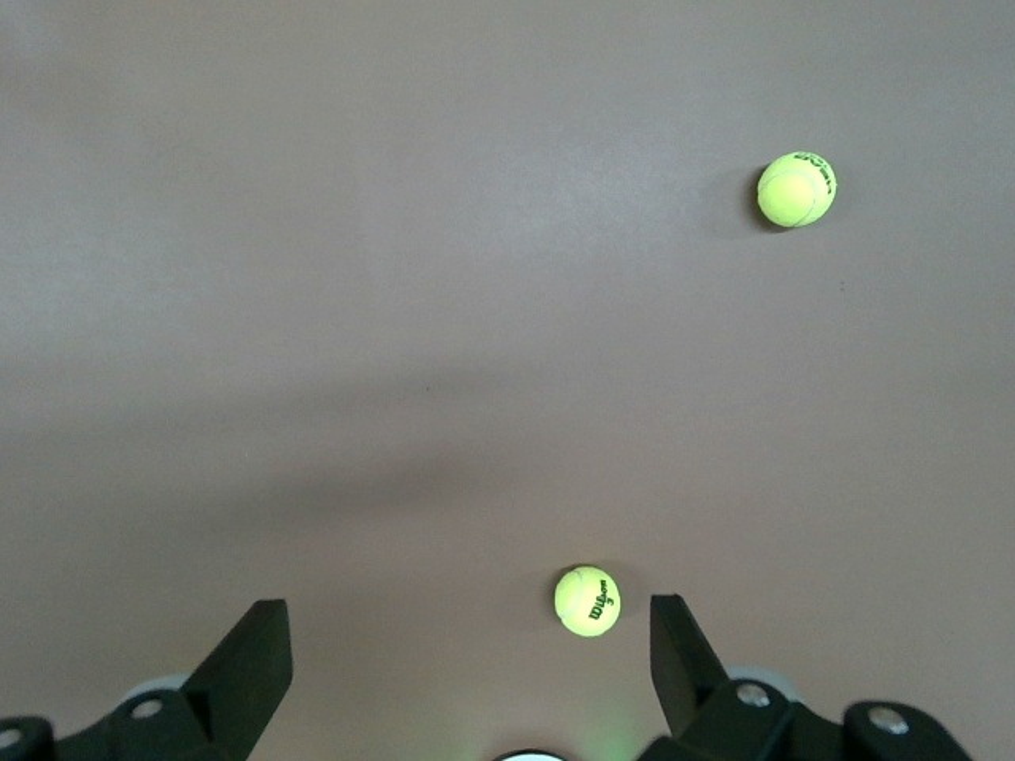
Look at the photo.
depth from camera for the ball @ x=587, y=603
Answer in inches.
24.3
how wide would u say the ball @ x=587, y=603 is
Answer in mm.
68
